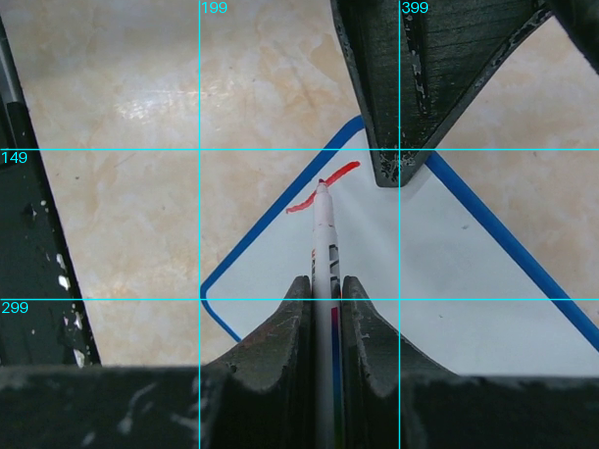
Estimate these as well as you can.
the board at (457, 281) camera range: 0.201 metres
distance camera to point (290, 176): 0.354 metres
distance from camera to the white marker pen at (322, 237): 0.156 metres
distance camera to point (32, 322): 0.341 metres
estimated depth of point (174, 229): 0.350 metres
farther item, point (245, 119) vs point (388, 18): point (245, 119)
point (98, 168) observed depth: 0.352 metres
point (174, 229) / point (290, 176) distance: 0.103 metres
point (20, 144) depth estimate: 0.351 metres
